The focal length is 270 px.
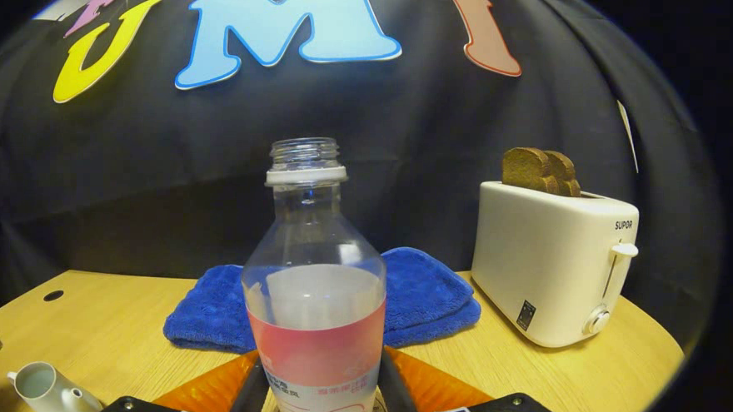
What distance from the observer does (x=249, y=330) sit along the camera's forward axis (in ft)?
0.699

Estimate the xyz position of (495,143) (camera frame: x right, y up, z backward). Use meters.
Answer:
(0.221, 0.125, -0.402)

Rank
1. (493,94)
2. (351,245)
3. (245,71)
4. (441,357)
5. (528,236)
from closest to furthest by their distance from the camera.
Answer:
(351,245)
(441,357)
(528,236)
(245,71)
(493,94)

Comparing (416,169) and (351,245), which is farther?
(416,169)

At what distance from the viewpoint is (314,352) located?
76 millimetres

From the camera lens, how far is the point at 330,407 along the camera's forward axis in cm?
8.5

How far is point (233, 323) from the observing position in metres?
0.215

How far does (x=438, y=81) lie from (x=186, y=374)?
0.542 meters

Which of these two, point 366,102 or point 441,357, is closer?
point 441,357

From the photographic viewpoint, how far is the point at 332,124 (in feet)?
1.191

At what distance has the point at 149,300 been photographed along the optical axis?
0.925 feet

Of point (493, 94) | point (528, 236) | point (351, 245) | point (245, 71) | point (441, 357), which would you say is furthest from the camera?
point (493, 94)

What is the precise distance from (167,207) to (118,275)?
0.256 meters

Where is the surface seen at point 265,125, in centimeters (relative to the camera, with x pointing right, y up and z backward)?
(-14.0, 13.8, -35.0)

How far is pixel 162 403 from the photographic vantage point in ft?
0.164

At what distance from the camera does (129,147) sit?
1.034 feet

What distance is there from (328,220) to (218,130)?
34.7 centimetres

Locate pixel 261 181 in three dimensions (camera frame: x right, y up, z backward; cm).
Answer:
(-15.1, 4.5, -36.3)

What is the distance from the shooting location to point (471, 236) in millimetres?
416

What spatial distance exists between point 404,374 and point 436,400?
27 millimetres

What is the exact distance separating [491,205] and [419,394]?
29.2 cm

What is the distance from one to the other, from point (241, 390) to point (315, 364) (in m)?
0.040

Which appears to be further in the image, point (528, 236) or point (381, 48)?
point (381, 48)
